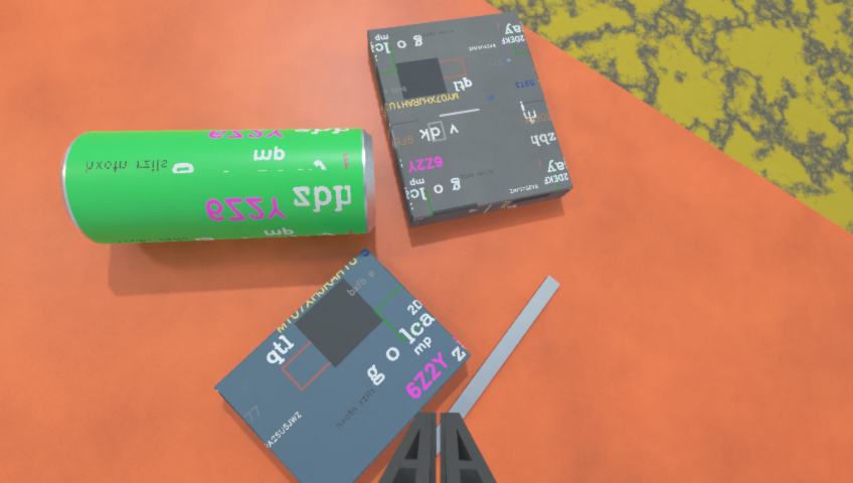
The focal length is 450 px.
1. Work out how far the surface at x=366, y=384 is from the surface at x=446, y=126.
around 144 mm
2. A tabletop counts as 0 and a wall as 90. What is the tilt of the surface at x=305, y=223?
around 67 deg
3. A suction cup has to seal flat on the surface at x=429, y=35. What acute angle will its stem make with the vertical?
around 0 deg
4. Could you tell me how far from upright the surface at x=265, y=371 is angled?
around 90 deg
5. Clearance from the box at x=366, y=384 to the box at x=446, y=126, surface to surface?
around 28 mm
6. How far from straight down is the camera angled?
around 15 deg
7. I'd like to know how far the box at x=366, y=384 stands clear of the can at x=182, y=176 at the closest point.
around 7 mm
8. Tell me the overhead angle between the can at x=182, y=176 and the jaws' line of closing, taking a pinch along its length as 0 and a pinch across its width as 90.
around 5 deg
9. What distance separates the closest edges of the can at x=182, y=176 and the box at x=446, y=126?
around 13 mm
